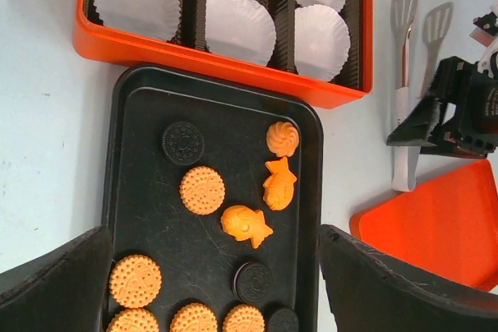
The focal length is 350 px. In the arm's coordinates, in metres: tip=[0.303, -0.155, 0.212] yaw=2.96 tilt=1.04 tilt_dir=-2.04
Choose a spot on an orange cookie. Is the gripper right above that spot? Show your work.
Orange cookie: pixel (193, 325)
Going straight down, the gripper lands at: (121, 229)
Gap right in the picture ≈ 0.070 m
Gap up in the picture ≈ -0.093 m
Picture right, in the arm's axes = (cos(yaw), sin(yaw)) = (cos(2.96), sin(2.96)) = (-0.984, 0.181)
Picture up, in the arm's axes = (-sin(yaw), cos(yaw)) = (-0.181, -0.984)
Move = gap right × picture right + gap up × picture up = 0.070 × (-0.984, 0.181) + (-0.093) × (-0.181, -0.984) = (-0.052, 0.104) m
Target = tip + move = (0.303, -0.155) + (-0.052, 0.104) = (0.251, -0.051) m
Distance to move = √((-0.052)² + 0.104²) = 0.116 m
Lined up (within 0.02 m)? 0.116 ≥ 0.02, so no
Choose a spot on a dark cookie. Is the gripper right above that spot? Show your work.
Dark cookie: pixel (183, 140)
Going straight down, the gripper lands at: (121, 229)
Gap right in the picture ≈ 0.056 m
Gap up in the picture ≈ 0.089 m
Picture right, in the arm's axes = (cos(yaw), sin(yaw)) = (cos(2.96), sin(2.96)) = (-0.984, 0.181)
Picture up, in the arm's axes = (-sin(yaw), cos(yaw)) = (-0.181, -0.984)
Move = gap right × picture right + gap up × picture up = 0.056 × (-0.984, 0.181) + 0.089 × (-0.181, -0.984) = (-0.071, -0.077) m
Target = tip + move = (0.303, -0.155) + (-0.071, -0.077) = (0.232, -0.232) m
Distance to move = √((-0.071)² + (-0.077)²) = 0.105 m
Lined up (within 0.02 m)? 0.105 ≥ 0.02, so no
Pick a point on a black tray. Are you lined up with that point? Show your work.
Black tray: pixel (163, 95)
Going straight down, the gripper lands at: (121, 229)
Gap right in the picture ≈ 0.038 m
Gap up in the picture ≈ 0.134 m
Picture right, in the arm's axes = (cos(yaw), sin(yaw)) = (cos(2.96), sin(2.96)) = (-0.984, 0.181)
Picture up, in the arm's axes = (-sin(yaw), cos(yaw)) = (-0.181, -0.984)
Move = gap right × picture right + gap up × picture up = 0.038 × (-0.984, 0.181) + 0.134 × (-0.181, -0.984) = (-0.062, -0.125) m
Target = tip + move = (0.303, -0.155) + (-0.062, -0.125) = (0.241, -0.280) m
Distance to move = √((-0.062)² + (-0.125)²) = 0.140 m
Lined up (within 0.02 m)? 0.140 ≥ 0.02, so no
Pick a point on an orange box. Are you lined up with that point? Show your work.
Orange box: pixel (103, 43)
Going straight down, the gripper lands at: (121, 229)
Gap right in the picture ≈ -0.026 m
Gap up in the picture ≈ 0.157 m
Picture right, in the arm's axes = (cos(yaw), sin(yaw)) = (cos(2.96), sin(2.96)) = (-0.984, 0.181)
Picture up, in the arm's axes = (-sin(yaw), cos(yaw)) = (-0.181, -0.984)
Move = gap right × picture right + gap up × picture up = -0.026 × (-0.984, 0.181) + 0.157 × (-0.181, -0.984) = (-0.003, -0.159) m
Target = tip + move = (0.303, -0.155) + (-0.003, -0.159) = (0.300, -0.314) m
Distance to move = √((-0.003)² + (-0.159)²) = 0.159 m
Lined up (within 0.02 m)? 0.159 ≥ 0.02, so no
